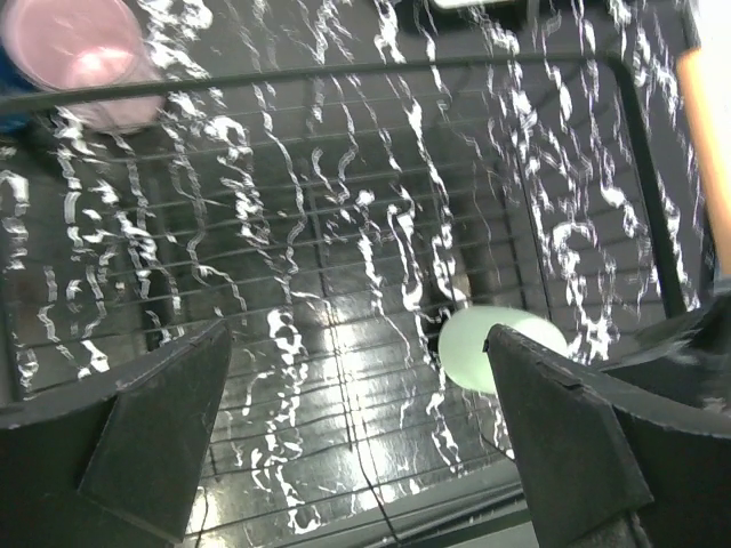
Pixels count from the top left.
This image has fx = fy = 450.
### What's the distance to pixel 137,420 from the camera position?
8.9 cm

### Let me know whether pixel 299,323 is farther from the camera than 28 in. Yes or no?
No

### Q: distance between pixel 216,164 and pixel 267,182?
4.9 cm

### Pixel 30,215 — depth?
38.1 cm

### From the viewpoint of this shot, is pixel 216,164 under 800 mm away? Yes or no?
Yes

